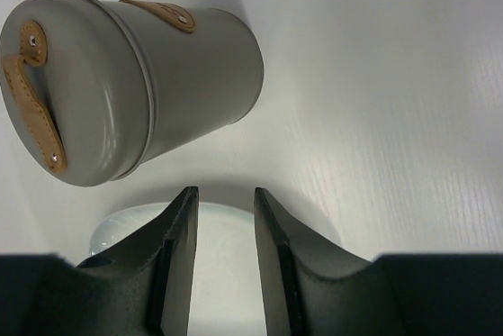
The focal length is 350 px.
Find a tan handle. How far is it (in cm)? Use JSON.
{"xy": [34, 113], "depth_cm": 18.5}
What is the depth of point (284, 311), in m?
0.07
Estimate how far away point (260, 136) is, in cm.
31.4
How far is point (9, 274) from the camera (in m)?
0.03
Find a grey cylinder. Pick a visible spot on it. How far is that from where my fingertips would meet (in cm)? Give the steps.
Where the fingertips would meet: pixel (225, 195), depth ≈ 14.9 cm
Grey cylinder: pixel (130, 86), depth ≈ 17.0 cm
Forward = object depth - fingertip depth = 17.0 - 14.9 = 2.1 cm
Right of the fingertips ≈ -4.6 cm
Down from the fingertips ≈ -5.0 cm
Total distance = √(forward² + right² + down²) = √(2.1² + (-4.6)² + (-5.0)²) = 7.1 cm
